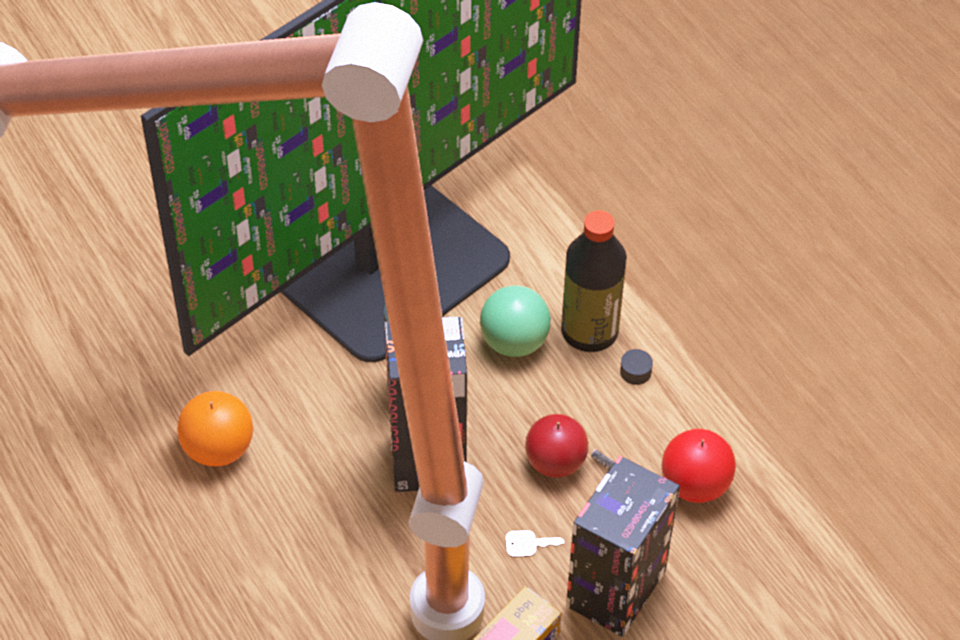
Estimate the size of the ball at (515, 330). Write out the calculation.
Actual span ≈ 7.3 cm
Edge pixels: (515, 285), (515, 356)
Span in pixels = 356 - 285 = 71 px
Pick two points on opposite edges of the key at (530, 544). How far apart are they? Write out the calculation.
Actual span ≈ 5.2 cm
Edge pixels: (507, 544), (560, 544)
Span in pixels = 560 - 507 = 53 px
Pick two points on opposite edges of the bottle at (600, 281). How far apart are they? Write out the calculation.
Actual span ≈ 6.0 cm
Edge pixels: (564, 278), (623, 284)
Span in pixels = √((623 - 564)² + (284 - 278)²) = 59 px
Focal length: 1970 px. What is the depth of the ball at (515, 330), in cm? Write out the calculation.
Distance from the camera = focal length · actual span / span in pixels = 1970 · 7.3 / 71 = 202.5 cm
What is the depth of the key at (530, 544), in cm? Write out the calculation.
Distance from the camera = focal length · actual span / span in pixels = 1970 · 5.2 / 53 = 193.3 cm
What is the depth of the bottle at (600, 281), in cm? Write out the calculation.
Distance from the camera = focal length · actual span / span in pixels = 1970 · 6.0 / 59 = 200.3 cm
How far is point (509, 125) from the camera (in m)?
2.14
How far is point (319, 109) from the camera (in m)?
1.86
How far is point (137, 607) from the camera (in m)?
1.89
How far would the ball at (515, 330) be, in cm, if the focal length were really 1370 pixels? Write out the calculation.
Distance from the camera = focal length · actual span / span in pixels = 1370 · 7.3 / 71 = 140.9 cm
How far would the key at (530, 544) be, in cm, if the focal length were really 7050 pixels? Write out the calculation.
Distance from the camera = focal length · actual span / span in pixels = 7050 · 5.2 / 53 = 691.7 cm
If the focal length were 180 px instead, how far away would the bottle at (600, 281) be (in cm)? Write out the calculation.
Distance from the camera = focal length · actual span / span in pixels = 180 · 6.0 / 59 = 18.3 cm
